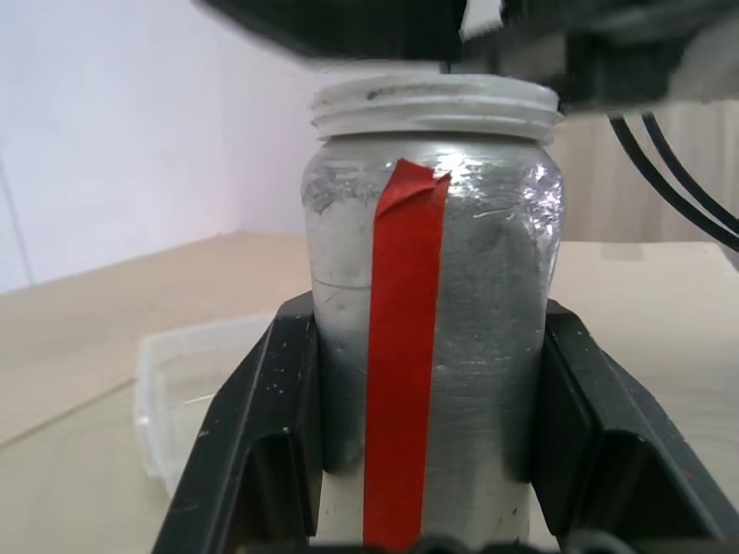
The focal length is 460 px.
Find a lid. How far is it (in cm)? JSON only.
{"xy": [491, 104], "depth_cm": 6.1}
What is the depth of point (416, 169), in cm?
6.1
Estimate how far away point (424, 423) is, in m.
0.067
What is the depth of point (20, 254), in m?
0.620
